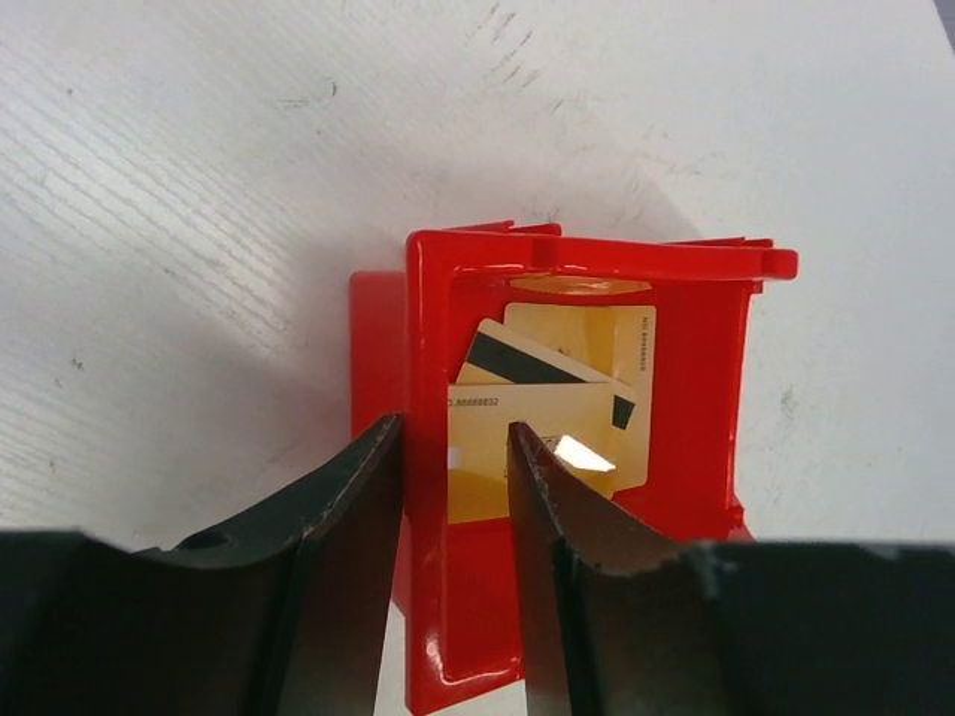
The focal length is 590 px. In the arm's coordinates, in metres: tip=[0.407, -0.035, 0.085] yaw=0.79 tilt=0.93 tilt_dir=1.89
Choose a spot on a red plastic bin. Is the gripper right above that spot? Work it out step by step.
Red plastic bin: at (415, 316)
Where the gripper would land: (381, 404)
Offset right in the picture ≈ -0.013 m, ignoring height (the point only appears right of the landing spot because of the viewpoint)
Offset up in the picture ≈ 0.030 m
Picture right, in the arm's axes = (cos(yaw), sin(yaw)) = (cos(0.79), sin(0.79)) = (0.704, 0.710)
Picture up, in the arm's axes = (-sin(yaw), cos(yaw)) = (-0.710, 0.704)
Move = offset right · picture right + offset up · picture up = -0.013 · (0.704, 0.710) + 0.030 · (-0.710, 0.704) = (-0.030, 0.012) m
Target = tip + move = (0.407, -0.035) + (-0.030, 0.012) = (0.377, -0.023) m
Distance to move = √((-0.030)² + 0.012²) = 0.032 m
Lined up (within 0.02 m)? 0.032 ≥ 0.02, so no
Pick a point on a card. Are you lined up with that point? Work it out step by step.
Card: at (564, 413)
Where the gripper would land: (381, 404)
Offset right in the picture ≈ 0.084 m
Offset up in the picture ≈ -0.011 m
Picture right, in the arm's axes = (cos(yaw), sin(yaw)) = (cos(0.79), sin(0.79)) = (0.704, 0.710)
Picture up, in the arm's axes = (-sin(yaw), cos(yaw)) = (-0.710, 0.704)
Move = offset right · picture right + offset up · picture up = 0.084 · (0.704, 0.710) + (-0.011) · (-0.710, 0.704) = (0.067, 0.052) m
Target = tip + move = (0.407, -0.035) + (0.067, 0.052) = (0.474, 0.017) m
Distance to move = √(0.067² + 0.052²) = 0.085 m
Lined up (within 0.02 m)? 0.085 ≥ 0.02, so no
